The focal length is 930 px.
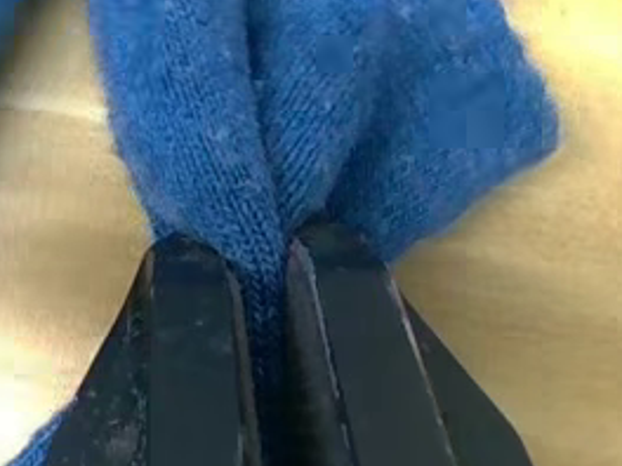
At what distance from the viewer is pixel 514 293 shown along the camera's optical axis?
115mm

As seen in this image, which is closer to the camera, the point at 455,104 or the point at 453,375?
the point at 453,375

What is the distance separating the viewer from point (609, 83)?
0.406 ft

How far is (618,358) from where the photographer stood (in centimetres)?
11.9

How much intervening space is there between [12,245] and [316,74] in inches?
1.61

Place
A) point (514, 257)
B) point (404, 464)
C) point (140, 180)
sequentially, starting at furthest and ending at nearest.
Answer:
point (514, 257) > point (140, 180) > point (404, 464)

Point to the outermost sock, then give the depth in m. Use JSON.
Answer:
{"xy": [295, 34], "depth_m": 0.095}

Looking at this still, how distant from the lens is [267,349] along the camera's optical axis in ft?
0.289

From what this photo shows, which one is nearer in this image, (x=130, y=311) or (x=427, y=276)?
(x=130, y=311)

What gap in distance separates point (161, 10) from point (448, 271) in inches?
1.77

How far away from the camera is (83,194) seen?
0.353 feet

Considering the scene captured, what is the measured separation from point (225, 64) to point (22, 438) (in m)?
0.049

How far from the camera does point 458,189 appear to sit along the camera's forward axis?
0.104m

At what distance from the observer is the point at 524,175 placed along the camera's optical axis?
117 mm

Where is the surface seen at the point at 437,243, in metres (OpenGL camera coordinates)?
(0.014, -0.001, -0.108)

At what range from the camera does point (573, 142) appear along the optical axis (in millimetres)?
121

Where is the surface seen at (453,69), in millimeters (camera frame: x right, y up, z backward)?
(15, 18, -103)
